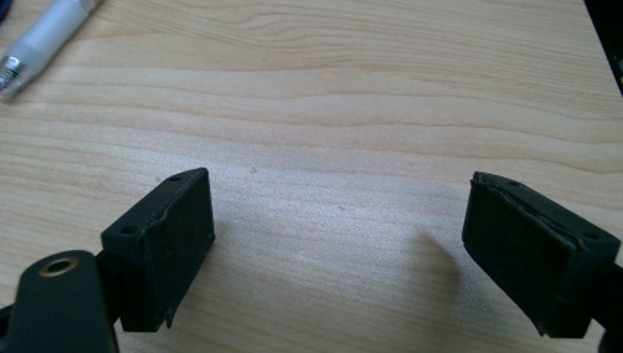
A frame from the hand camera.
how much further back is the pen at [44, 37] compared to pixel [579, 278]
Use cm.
Approx. 6.7 cm.
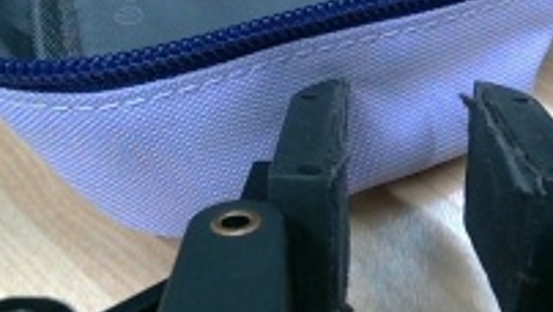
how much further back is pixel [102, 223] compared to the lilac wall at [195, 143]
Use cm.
Approx. 3.9 cm.
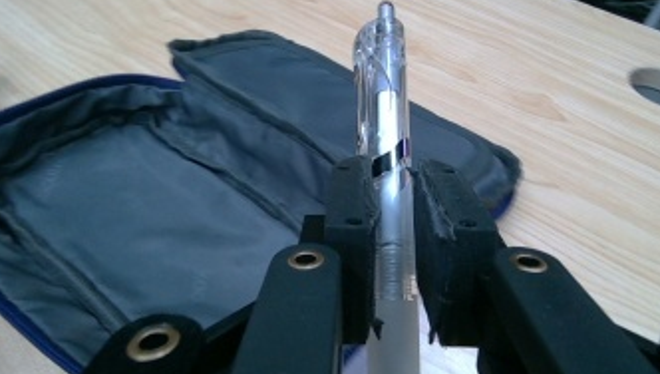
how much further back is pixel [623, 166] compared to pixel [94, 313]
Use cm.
Approx. 6.6 cm.
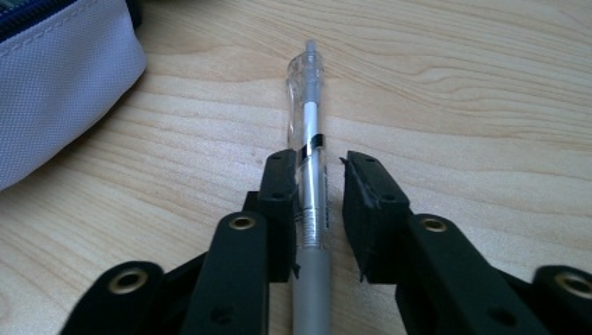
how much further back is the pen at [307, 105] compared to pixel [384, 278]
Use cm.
Approx. 5.2 cm.
